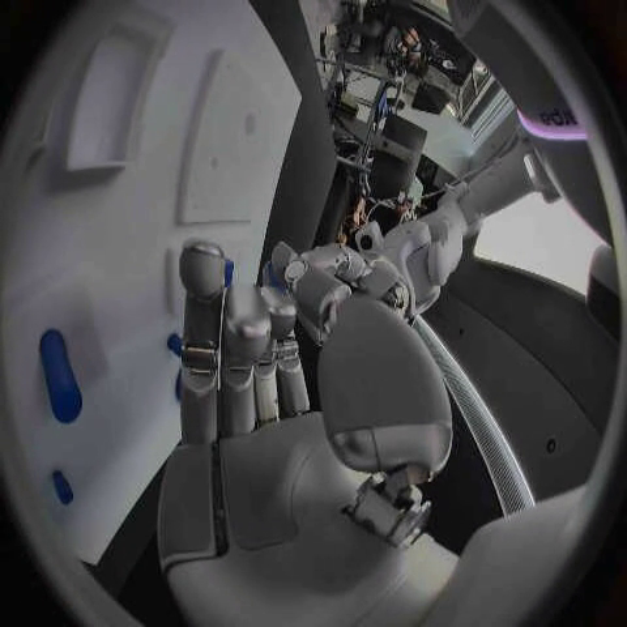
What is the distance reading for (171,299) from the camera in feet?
0.402

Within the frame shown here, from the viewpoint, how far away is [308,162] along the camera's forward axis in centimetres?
31.4

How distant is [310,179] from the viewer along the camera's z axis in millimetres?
365

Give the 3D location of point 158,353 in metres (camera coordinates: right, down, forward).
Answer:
(-0.140, 0.030, 0.126)

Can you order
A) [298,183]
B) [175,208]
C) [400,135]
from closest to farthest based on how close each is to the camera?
[175,208] < [298,183] < [400,135]

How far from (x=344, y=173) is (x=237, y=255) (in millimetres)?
1436

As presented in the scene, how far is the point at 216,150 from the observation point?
0.104 metres

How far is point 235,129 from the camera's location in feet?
0.364

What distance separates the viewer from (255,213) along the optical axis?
8.18 inches

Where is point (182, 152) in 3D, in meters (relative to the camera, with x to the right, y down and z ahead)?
(-0.089, -0.090, 0.084)

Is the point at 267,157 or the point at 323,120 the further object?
the point at 323,120

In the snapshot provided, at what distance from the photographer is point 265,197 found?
215mm

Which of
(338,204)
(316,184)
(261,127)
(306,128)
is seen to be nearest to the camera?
(261,127)

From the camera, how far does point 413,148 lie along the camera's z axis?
2.717ft

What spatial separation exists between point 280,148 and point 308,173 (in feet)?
0.551

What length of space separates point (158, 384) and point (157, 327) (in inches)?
2.10

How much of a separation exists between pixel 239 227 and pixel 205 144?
9.8 centimetres

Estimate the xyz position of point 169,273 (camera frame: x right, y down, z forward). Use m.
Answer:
(-0.113, -0.025, 0.114)

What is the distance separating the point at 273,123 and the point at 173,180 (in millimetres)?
130

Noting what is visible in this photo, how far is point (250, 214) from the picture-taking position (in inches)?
7.63

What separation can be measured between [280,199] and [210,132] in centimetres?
18.1

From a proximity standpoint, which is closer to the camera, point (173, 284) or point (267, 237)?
point (173, 284)

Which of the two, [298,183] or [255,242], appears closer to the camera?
[255,242]
